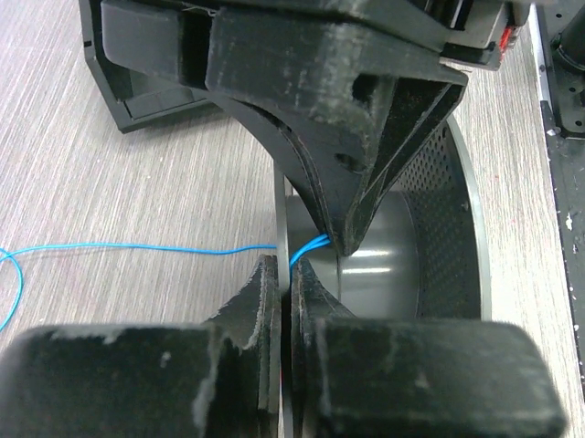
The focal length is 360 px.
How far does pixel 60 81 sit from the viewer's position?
1.291 feet

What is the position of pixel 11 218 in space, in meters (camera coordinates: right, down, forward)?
(-0.267, -0.002, 0.336)

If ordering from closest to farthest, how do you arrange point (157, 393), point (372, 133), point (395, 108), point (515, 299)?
point (157, 393)
point (372, 133)
point (395, 108)
point (515, 299)

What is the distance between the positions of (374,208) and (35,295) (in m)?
0.313

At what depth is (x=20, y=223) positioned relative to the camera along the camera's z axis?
334 millimetres

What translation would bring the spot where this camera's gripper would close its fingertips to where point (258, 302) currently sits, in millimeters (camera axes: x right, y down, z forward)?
(-6, 3, -56)

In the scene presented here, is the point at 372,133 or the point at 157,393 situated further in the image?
the point at 372,133

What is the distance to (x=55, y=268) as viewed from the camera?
31.7 cm

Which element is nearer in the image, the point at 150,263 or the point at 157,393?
the point at 157,393

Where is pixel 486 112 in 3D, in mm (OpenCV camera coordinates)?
(195, -109, 359)

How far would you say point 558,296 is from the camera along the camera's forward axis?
293 millimetres

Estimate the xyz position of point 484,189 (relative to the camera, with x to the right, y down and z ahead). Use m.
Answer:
(0.177, -0.029, 0.329)

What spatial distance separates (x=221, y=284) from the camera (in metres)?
0.307

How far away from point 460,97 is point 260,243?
224mm

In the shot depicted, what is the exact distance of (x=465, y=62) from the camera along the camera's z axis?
0.080 m

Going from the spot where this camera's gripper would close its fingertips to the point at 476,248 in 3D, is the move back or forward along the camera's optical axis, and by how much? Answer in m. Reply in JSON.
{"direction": "back", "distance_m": 0.024}

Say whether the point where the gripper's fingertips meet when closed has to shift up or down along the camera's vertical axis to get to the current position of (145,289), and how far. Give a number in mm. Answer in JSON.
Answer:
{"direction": "down", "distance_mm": 41}

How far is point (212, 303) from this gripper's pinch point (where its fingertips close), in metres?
0.173

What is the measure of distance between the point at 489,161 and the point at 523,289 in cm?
12.3

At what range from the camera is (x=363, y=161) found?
0.269ft

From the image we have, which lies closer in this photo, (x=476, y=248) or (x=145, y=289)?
(x=476, y=248)

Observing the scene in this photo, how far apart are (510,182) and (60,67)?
489 millimetres

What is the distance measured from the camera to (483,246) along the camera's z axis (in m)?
0.125

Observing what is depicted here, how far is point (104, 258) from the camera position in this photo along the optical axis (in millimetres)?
318

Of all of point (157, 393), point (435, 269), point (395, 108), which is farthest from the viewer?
point (435, 269)

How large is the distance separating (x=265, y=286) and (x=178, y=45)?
7.1cm
